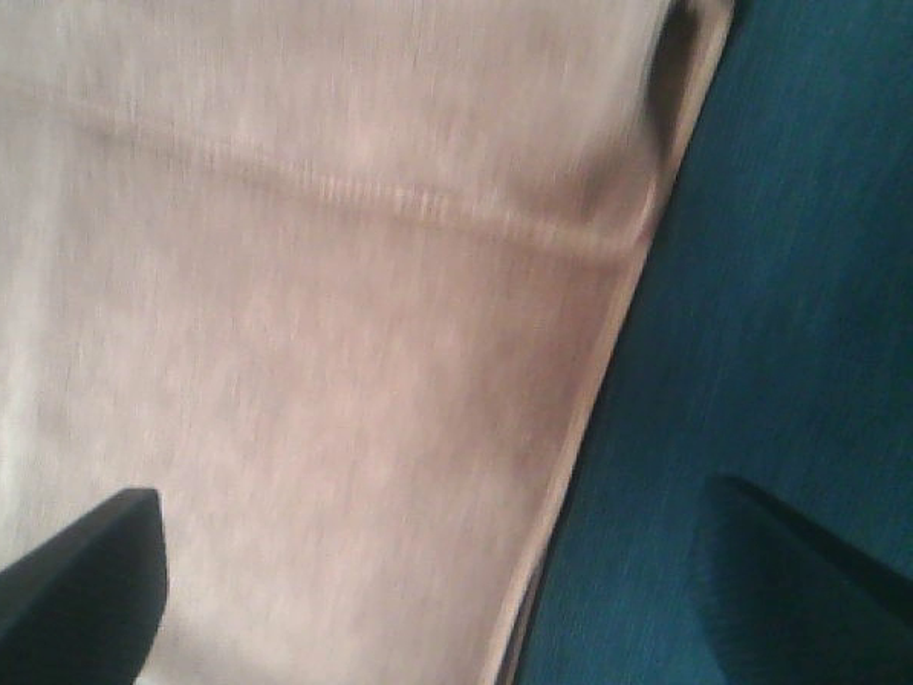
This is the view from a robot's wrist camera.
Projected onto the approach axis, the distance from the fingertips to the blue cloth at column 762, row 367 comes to 5.2 centimeters.
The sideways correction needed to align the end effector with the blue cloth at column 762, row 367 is 7.5 centimeters right.
